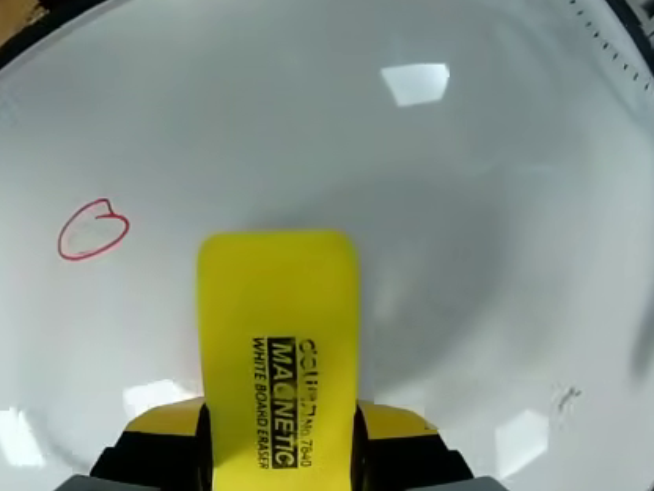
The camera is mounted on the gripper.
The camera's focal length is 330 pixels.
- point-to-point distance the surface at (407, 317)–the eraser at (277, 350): 2.7in.
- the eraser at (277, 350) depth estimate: 3.4in.
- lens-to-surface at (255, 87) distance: 5.5in.
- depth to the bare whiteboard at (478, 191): 5.7in.
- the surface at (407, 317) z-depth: 5.3in.
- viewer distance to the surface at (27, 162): 4.9in.
